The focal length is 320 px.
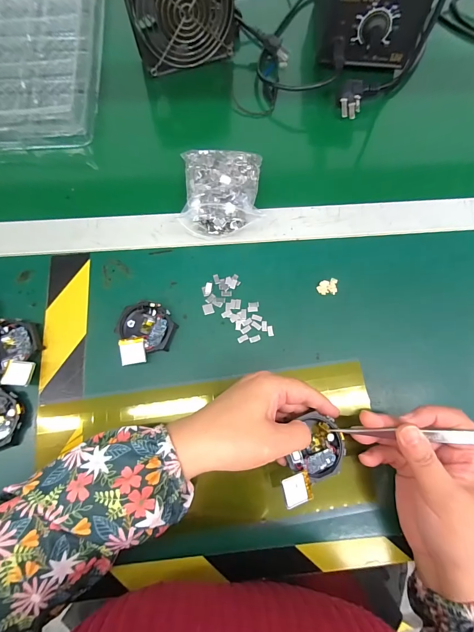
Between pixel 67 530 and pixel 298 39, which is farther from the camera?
pixel 298 39

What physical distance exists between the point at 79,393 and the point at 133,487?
12.9 cm

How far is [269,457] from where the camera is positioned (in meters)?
0.213

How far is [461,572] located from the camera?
8.25 inches

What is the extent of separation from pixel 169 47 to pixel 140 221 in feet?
0.792

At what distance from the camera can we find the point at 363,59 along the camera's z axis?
423 millimetres

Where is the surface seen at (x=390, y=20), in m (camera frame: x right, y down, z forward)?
(0.186, -0.357, 0.383)

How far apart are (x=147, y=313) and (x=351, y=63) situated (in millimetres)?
432

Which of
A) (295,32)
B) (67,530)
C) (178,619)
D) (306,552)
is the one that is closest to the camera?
(178,619)

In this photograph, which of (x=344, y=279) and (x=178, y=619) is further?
(x=344, y=279)

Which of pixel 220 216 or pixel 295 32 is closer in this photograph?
pixel 220 216

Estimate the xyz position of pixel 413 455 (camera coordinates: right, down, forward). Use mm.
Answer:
(127, 100, 228)

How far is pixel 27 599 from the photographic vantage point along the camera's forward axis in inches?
7.52

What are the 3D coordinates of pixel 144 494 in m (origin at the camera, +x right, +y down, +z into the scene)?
(-0.059, 0.114, 0.201)

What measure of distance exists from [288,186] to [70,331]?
489 mm

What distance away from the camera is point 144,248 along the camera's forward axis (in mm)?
337

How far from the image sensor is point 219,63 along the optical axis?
1.445ft

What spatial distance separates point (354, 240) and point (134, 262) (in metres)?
0.240

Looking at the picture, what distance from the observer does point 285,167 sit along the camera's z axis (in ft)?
1.948

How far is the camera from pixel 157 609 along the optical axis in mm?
174

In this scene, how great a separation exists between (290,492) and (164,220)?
0.287m

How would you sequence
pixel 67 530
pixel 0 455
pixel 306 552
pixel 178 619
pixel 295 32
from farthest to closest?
pixel 295 32
pixel 0 455
pixel 306 552
pixel 67 530
pixel 178 619

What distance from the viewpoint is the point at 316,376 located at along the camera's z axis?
0.995 ft
